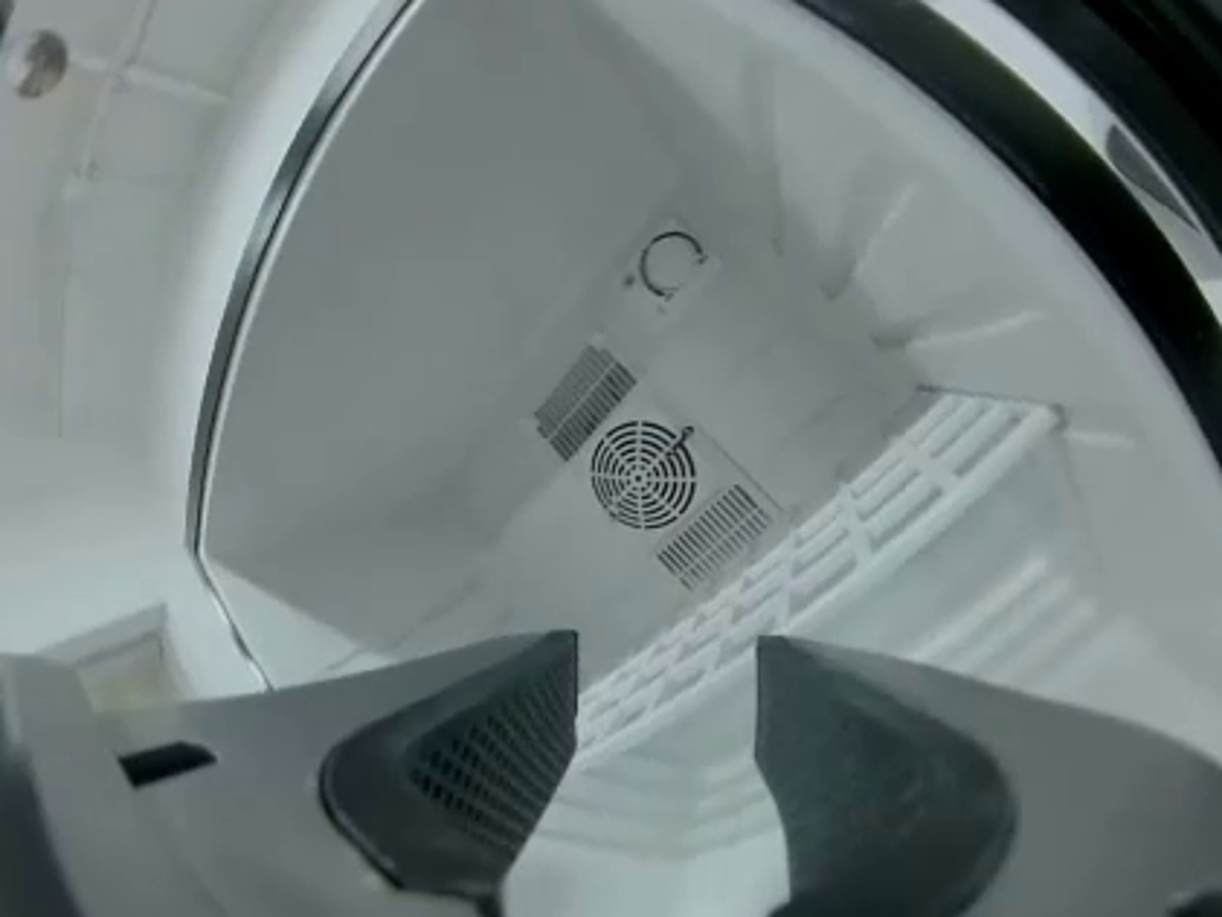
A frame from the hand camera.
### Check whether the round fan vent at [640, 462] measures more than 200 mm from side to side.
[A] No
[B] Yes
A

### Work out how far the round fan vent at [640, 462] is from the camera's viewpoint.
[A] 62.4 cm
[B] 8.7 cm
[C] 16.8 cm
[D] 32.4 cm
D

